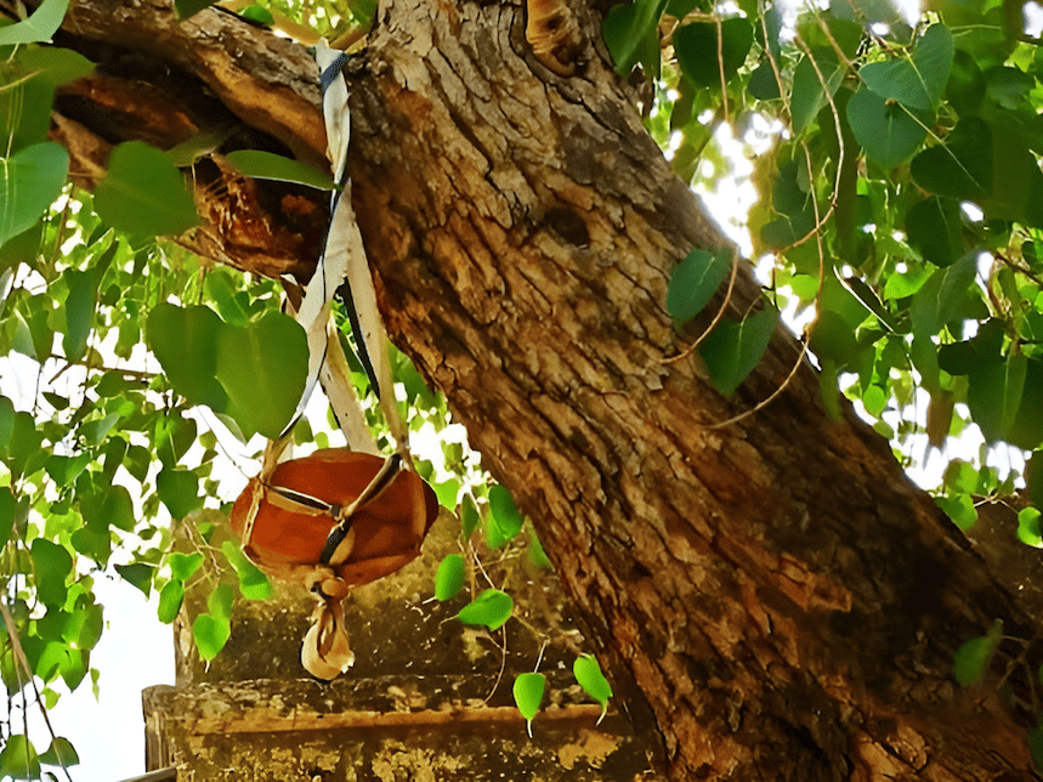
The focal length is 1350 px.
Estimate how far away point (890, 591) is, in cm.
144.0
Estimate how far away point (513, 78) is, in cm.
176.9
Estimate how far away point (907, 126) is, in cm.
115.0
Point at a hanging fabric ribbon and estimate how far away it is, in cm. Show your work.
Pixel: (353, 482)
Edge pixels: (332, 679), (345, 58)
Size in pixels = √((345 − 332)² + (679 − 58)²) = 621 px
Actual size ≈ 79.3 cm
Distance from the camera = focal length × actual size ÷ size in pixels = 1350 × 79.3 ÷ 621 = 172.4 cm
